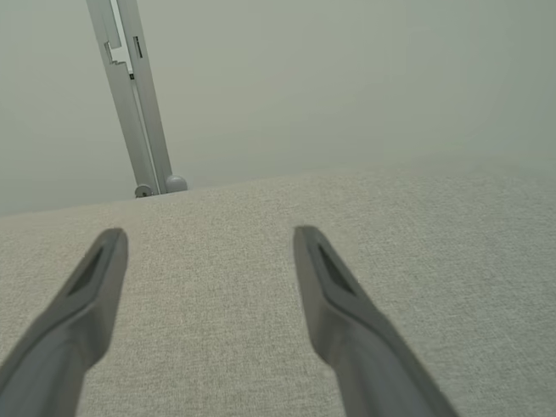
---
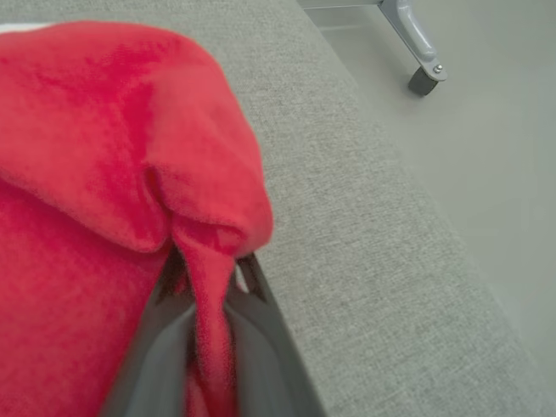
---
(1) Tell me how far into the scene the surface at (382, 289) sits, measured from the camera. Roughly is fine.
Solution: 18 centimetres.
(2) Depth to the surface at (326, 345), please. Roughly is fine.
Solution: 16 centimetres.
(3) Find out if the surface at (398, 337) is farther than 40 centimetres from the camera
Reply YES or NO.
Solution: NO.
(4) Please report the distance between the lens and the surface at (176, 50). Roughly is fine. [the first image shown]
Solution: 68 centimetres.
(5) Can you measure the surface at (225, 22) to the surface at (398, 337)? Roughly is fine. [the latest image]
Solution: 18 centimetres.
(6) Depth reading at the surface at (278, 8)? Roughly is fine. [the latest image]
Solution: 26 centimetres.
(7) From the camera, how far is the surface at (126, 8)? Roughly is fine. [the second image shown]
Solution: 20 centimetres.
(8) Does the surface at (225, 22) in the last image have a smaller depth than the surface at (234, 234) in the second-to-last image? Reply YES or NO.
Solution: YES.
